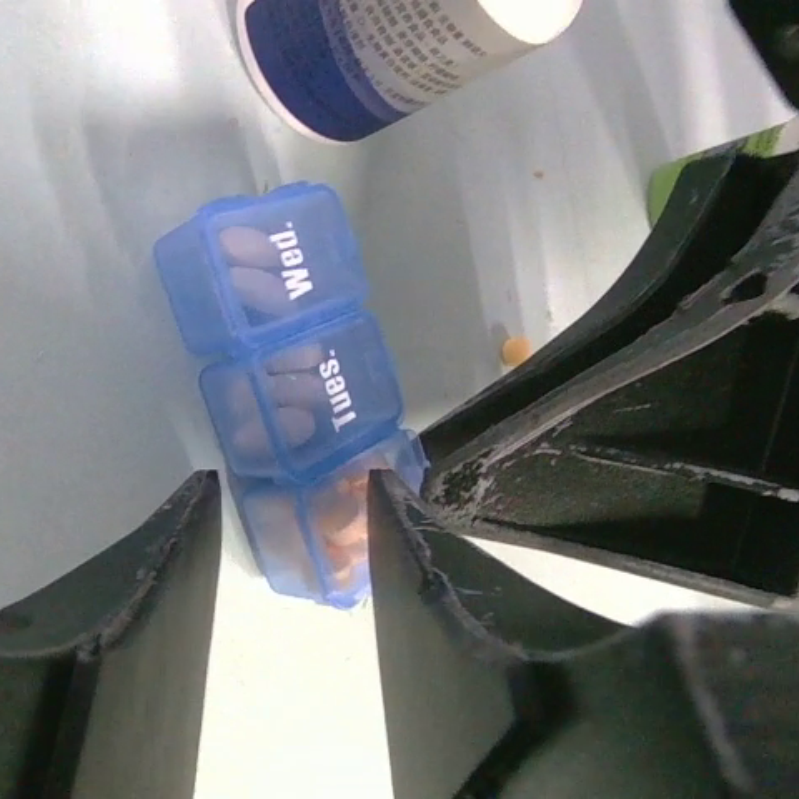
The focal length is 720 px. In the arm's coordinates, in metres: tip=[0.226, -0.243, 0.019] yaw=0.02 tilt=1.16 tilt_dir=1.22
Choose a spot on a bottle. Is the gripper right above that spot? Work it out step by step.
Bottle: at (352, 62)
Going straight down, the gripper lands at: (293, 491)
Gap right in the picture: about 0.005 m
Gap up in the picture: about 0.092 m
Picture right, in the arm's axes = (cos(yaw), sin(yaw)) = (cos(0.02), sin(0.02)) = (1.000, 0.020)
Picture up, in the arm's axes = (-sin(yaw), cos(yaw)) = (-0.020, 1.000)
Move = gap right * picture right + gap up * picture up = 0.005 * (1.000, 0.020) + 0.092 * (-0.020, 1.000) = (0.003, 0.092) m
Goal = tip + move = (0.226, -0.243) + (0.003, 0.092) = (0.229, -0.151) m
Length of the move = sqrt(0.003^2 + 0.092^2) = 0.092 m
Lined up (within 0.02 m)? 0.092 >= 0.02, so no
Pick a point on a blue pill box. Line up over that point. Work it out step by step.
Blue pill box: at (258, 258)
Going straight down, the gripper lands at: (293, 491)
Gap right in the picture: about -0.015 m
Gap up in the picture: about 0.044 m
Picture right, in the arm's axes = (cos(yaw), sin(yaw)) = (cos(0.02), sin(0.02)) = (1.000, 0.020)
Picture up, in the arm's axes = (-sin(yaw), cos(yaw)) = (-0.020, 1.000)
Move = gap right * picture right + gap up * picture up = -0.015 * (1.000, 0.020) + 0.044 * (-0.020, 1.000) = (-0.016, 0.044) m
Goal = tip + move = (0.226, -0.243) + (-0.016, 0.044) = (0.210, -0.199) m
Length of the move = sqrt((-0.016)^2 + 0.044^2) = 0.047 m
Lined up before the move (within 0.02 m)? 0.047 >= 0.02, so no
